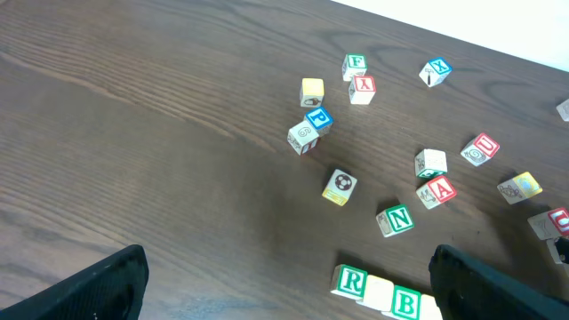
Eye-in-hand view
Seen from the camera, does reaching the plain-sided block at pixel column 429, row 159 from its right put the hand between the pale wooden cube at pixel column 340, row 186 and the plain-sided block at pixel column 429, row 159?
No

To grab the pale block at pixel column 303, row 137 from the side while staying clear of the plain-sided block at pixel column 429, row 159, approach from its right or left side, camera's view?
Left

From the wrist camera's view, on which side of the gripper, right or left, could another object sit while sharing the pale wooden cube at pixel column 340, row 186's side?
Right

